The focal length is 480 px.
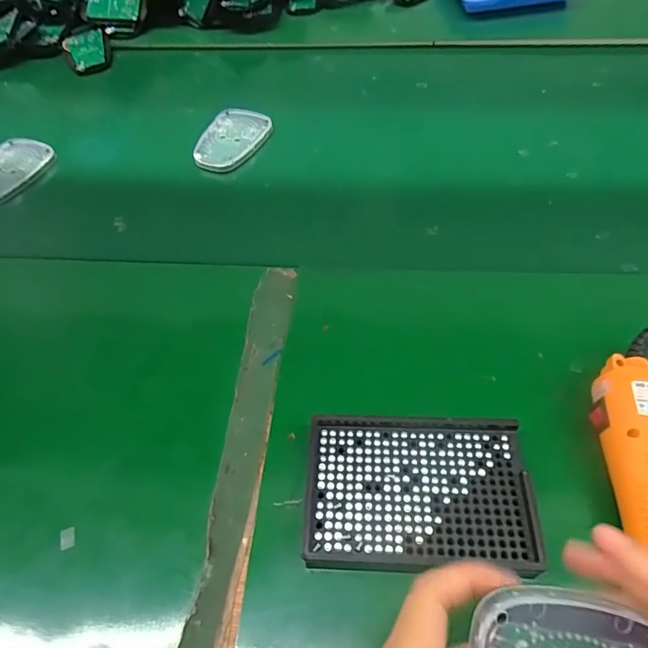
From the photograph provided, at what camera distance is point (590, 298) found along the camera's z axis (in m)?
0.409

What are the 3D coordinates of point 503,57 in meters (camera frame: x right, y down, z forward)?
(0.235, -0.350, 0.631)

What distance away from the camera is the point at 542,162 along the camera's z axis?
514mm

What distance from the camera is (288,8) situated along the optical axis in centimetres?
71.9

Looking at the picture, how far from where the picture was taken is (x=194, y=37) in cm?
70.5

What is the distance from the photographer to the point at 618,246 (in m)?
0.437

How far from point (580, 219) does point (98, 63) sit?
0.653 meters

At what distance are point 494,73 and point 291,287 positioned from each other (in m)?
0.418

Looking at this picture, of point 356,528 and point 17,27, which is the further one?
point 17,27

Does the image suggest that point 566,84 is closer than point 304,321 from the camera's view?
No

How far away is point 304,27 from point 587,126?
439 mm

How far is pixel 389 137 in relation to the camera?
21.64 inches

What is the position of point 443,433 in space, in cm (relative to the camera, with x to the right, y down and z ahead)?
(8.0, 7.3, 32.2)

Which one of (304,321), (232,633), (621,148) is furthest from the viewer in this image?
(621,148)

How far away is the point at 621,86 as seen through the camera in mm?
573

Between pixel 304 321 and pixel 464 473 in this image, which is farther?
pixel 304 321

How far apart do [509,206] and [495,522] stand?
1.036ft

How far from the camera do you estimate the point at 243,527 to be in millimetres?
306

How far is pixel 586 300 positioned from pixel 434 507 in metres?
0.234

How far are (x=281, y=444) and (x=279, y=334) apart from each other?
9.4 cm

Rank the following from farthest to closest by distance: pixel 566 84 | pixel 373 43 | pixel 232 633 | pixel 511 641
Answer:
pixel 373 43 → pixel 566 84 → pixel 232 633 → pixel 511 641

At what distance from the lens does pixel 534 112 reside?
56.2 cm

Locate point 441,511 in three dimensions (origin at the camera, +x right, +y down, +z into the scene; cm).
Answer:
(7.2, 11.4, 29.2)
